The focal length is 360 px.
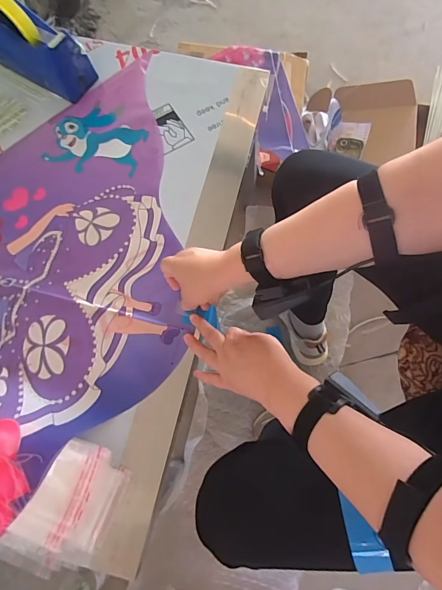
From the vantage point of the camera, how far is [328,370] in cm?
90.0

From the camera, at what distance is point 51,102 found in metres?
0.639

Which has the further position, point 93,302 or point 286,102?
point 286,102

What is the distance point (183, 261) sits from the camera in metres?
0.466

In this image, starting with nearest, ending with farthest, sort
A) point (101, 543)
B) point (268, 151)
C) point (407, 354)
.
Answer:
point (101, 543) → point (407, 354) → point (268, 151)

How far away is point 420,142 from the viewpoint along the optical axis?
1.021 meters

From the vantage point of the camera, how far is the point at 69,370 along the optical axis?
1.725 ft

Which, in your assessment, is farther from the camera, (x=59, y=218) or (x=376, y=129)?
(x=376, y=129)

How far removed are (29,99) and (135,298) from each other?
0.412 m

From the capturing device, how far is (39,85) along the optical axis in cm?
64.1

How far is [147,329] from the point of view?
52.8 cm

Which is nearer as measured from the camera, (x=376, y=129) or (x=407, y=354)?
(x=407, y=354)

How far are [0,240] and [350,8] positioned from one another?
1.369m

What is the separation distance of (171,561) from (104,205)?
0.781m

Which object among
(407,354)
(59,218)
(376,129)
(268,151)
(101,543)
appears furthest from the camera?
(376,129)

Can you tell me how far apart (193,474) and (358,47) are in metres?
1.400

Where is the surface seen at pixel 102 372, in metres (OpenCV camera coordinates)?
(-0.161, 0.105, 0.520)

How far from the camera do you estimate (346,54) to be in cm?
116.5

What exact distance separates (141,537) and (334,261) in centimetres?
40.1

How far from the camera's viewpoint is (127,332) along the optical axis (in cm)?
53.0

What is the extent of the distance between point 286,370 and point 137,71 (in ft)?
1.910

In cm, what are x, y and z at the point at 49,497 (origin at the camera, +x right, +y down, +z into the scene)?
(-20.5, 24.3, 46.6)

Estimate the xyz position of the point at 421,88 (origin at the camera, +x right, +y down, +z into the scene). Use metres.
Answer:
(0.645, -0.664, 1.090)
